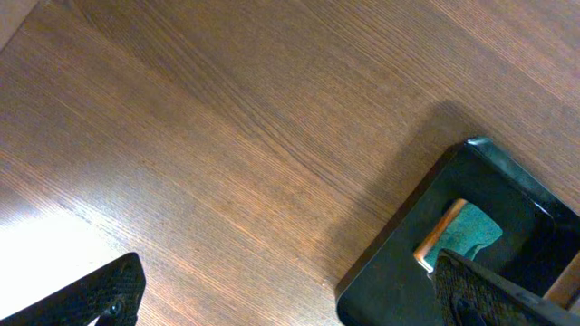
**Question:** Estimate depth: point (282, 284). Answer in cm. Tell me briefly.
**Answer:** Roughly 36.8 centimeters from the viewpoint.

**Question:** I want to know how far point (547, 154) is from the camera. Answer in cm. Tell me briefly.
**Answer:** Depth: 38.7 centimeters.

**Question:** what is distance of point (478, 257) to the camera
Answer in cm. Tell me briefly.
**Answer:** That's 37.9 centimeters.

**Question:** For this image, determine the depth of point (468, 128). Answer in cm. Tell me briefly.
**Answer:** Around 38.3 centimeters.

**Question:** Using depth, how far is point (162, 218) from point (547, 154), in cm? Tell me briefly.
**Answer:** roughly 50.7 centimeters

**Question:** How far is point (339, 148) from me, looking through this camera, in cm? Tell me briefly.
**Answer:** Close to 37.4 centimeters.

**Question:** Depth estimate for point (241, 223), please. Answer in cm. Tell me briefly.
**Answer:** It's roughly 36.6 centimeters from the lens.

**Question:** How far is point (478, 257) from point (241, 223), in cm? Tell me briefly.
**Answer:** Close to 30.8 centimeters.

